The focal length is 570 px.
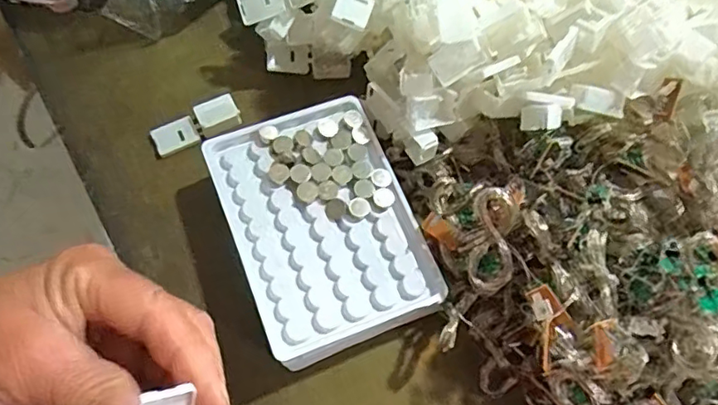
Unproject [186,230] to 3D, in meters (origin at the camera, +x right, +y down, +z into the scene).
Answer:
(-0.102, 0.016, 0.336)

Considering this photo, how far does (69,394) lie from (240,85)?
0.224m

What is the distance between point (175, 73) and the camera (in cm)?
37.9

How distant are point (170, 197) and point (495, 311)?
0.201 meters

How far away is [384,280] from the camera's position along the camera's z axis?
0.299 m

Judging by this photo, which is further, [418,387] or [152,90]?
[152,90]

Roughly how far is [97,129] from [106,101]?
23 mm

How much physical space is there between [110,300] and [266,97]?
188mm

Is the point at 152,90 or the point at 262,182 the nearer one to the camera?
the point at 262,182

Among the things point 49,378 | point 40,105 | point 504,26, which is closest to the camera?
point 49,378

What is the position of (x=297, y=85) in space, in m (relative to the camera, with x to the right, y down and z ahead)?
(-0.041, -0.078, 0.375)

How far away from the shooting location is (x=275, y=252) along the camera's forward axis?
0.302 meters

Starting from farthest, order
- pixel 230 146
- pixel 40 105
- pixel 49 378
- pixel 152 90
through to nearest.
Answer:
pixel 40 105 > pixel 152 90 > pixel 230 146 > pixel 49 378

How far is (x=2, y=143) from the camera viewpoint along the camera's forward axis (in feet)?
3.761

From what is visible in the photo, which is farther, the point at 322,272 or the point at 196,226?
the point at 196,226

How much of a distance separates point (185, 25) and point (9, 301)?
23.4 centimetres

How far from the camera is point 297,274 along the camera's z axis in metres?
0.298

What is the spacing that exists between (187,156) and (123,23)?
0.114 m

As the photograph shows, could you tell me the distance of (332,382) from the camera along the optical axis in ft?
1.019

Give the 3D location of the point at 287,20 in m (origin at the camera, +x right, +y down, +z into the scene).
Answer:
(-0.044, -0.111, 0.345)

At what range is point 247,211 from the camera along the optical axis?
12.20 inches

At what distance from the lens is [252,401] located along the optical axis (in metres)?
0.304

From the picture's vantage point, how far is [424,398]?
1.009 ft
